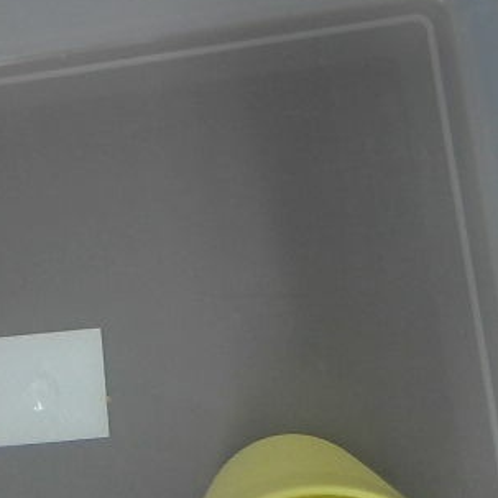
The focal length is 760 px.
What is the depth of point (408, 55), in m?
0.252
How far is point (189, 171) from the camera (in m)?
0.252
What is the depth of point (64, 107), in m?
0.255
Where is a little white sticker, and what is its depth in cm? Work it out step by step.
Location: (36, 383)
Opposite edges: (32, 335), (41, 442)
Size in pixels = sqrt((41 - 32)**2 + (442 - 335)**2) = 107 px
Real size ~ 3.4 cm
Depth = focal length * real size / size in pixels = 760 * 3.4 / 107 = 24.1 cm
